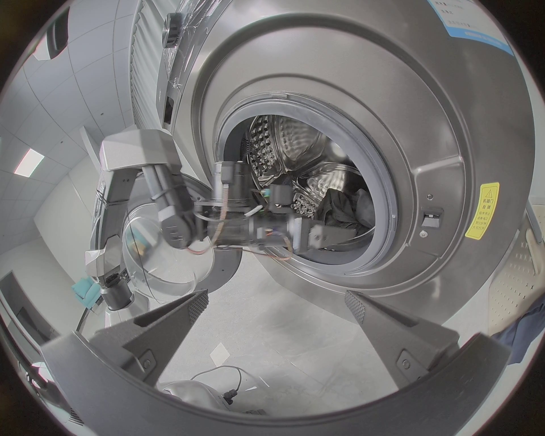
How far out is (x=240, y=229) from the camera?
7.65 inches

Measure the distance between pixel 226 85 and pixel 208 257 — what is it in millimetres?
409

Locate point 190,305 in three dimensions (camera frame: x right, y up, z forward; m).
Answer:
(-0.049, -0.052, 0.072)

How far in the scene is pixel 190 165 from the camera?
14.74 inches

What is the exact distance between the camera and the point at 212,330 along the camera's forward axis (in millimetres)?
579

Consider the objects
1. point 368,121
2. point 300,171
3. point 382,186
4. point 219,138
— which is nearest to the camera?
point 368,121

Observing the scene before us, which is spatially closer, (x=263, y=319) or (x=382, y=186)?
(x=382, y=186)

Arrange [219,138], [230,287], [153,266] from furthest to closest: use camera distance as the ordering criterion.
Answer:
1. [230,287]
2. [153,266]
3. [219,138]

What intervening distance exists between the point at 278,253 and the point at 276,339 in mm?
361

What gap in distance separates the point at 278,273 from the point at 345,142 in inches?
18.97

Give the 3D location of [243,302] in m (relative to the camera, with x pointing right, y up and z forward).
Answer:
(-0.144, -0.416, 0.659)

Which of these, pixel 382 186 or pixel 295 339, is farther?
pixel 295 339

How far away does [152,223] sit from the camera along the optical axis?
327 millimetres

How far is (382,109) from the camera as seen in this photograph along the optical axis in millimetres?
74

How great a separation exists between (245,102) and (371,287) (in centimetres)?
32.7

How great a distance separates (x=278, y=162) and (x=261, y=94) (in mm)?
457

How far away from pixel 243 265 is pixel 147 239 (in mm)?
615

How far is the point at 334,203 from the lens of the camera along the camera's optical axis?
0.34 metres

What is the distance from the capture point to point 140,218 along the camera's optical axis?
0.31m

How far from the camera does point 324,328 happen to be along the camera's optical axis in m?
0.42

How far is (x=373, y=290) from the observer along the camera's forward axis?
20.8cm

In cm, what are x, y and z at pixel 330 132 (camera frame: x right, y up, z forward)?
(4.8, 7.1, 10.9)

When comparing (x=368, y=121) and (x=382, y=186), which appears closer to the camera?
(x=368, y=121)
